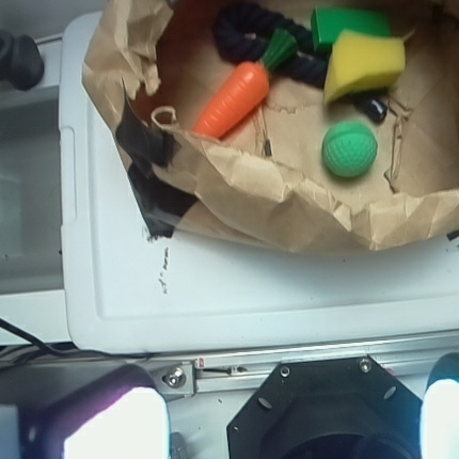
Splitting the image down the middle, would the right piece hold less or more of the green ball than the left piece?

more

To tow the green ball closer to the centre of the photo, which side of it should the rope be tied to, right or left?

left

